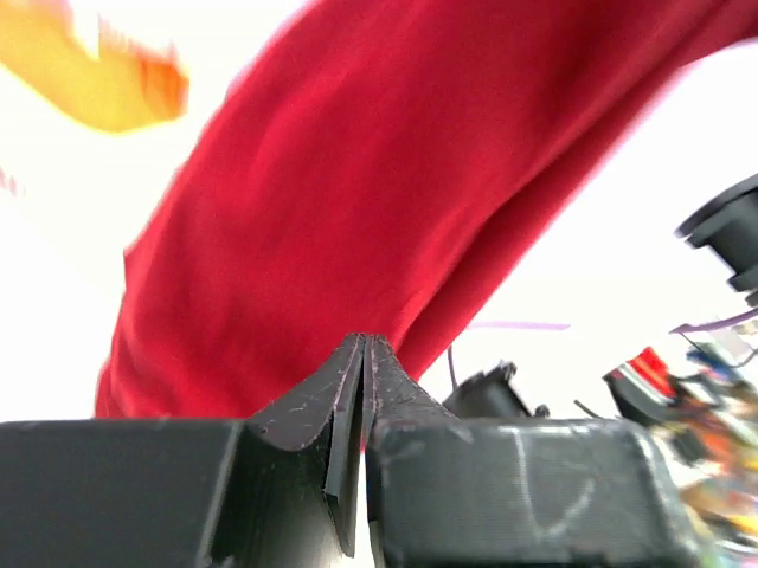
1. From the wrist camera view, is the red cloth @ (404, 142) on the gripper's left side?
no
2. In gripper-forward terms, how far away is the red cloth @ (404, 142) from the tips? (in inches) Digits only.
3.4
